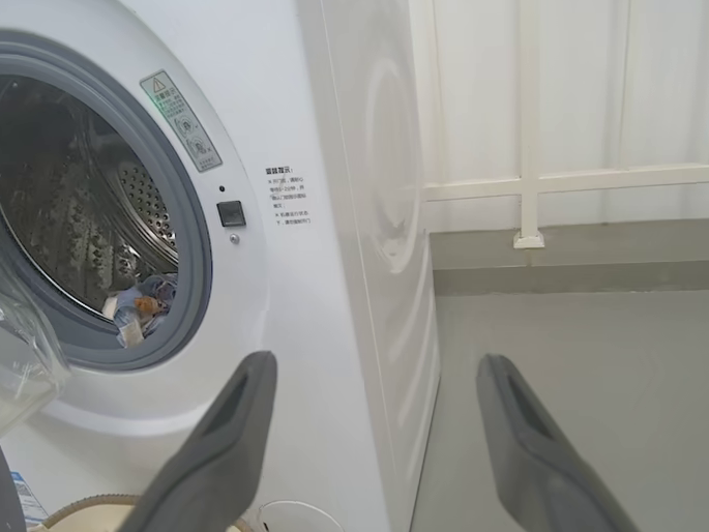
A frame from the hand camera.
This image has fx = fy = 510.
**Question:** How far back from the lens is the spot at pixel (634,282) (inches)? No need to be exact.
**Answer:** 45 inches

**Question:** What depth would a depth sensor at the camera report for the spot at pixel (509,335) (inches)? No need to be exact.
**Answer:** 42 inches

**Question:** How far does the camera sit from the spot at pixel (695,141) (inches)? No need to be exact.
**Answer:** 47 inches

**Question:** Measured from the camera, is the spot at pixel (429,353) farther than the spot at pixel (308,362)? Return a boolean.
**Answer:** true

**Question:** Quick one: depth of the spot at pixel (603,292) (inches)? No need to be exact.
**Answer:** 47 inches

